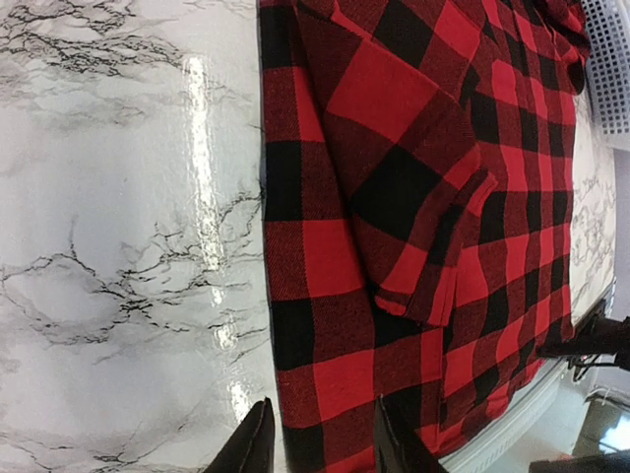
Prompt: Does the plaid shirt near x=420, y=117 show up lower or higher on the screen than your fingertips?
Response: higher

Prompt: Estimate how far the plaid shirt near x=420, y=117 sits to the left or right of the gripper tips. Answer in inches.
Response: right 1.7 inches

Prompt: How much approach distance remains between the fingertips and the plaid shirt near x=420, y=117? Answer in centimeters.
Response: around 8.8 centimeters

